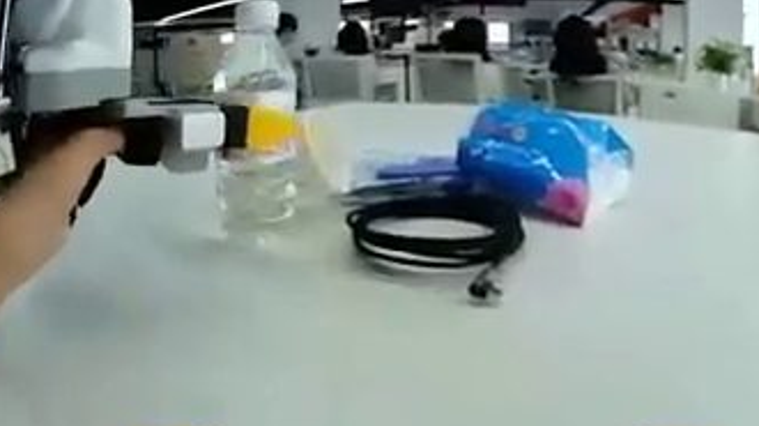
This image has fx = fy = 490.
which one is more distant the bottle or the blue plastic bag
The blue plastic bag.
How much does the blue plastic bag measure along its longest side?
Around 156mm.
